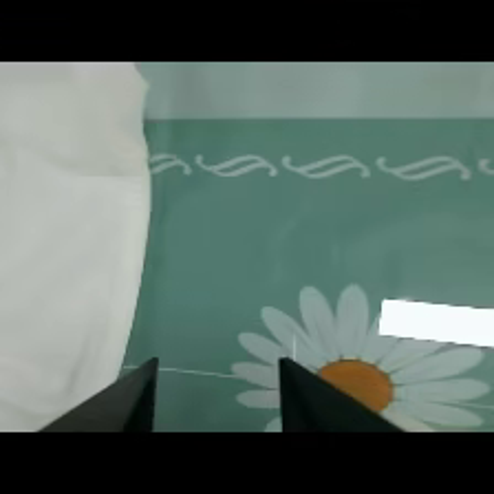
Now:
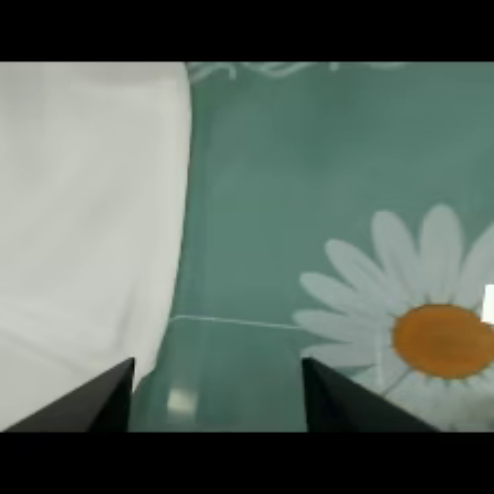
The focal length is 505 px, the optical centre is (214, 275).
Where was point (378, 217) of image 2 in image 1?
[304, 291]
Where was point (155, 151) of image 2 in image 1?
[114, 225]
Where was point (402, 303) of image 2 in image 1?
[321, 358]
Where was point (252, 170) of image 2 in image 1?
[201, 248]
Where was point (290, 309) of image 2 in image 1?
[229, 360]
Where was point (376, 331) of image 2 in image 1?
hidden
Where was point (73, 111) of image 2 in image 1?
[38, 185]
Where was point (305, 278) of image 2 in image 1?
[242, 337]
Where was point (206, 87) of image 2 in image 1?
[164, 178]
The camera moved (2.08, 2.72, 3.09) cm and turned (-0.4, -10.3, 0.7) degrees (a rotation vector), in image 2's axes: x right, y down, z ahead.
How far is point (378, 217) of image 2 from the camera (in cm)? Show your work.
In image 1: (304, 291)
Lens distortion: small
With the camera's turn undone = (304, 291) rotated by (0.4, 10.3, -0.7) degrees = (402, 286)
Parallax in y = 286 - 217 = 69 px
Pixels from centre = 286 - 275 = 11 px
Depth = (focal length × move down - pixels from centre × move ahead) / parallax = (505 × 2.72 - 11 × 3.09) / 69 = (1373.6 - 33.99) / 69 = 1339.61 / 69 = 19.4 cm
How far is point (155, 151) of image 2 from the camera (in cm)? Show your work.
In image 1: (114, 225)
Lens distortion: small
With the camera's turn undone = (114, 225) rotated by (0.4, 10.3, -0.7) degrees = (205, 223)
Parallax in y = 223 - 151 = 72 px
Pixels from centre = 223 - 275 = -52 px
Depth = (focal length × move down - pixels from centre × move ahead) / parallax = (505 × 2.72 - (-52) × 3.09) / 72 = (1373.6 - (-160.68)) / 72 = 1534.28 / 72 = 21.3 cm
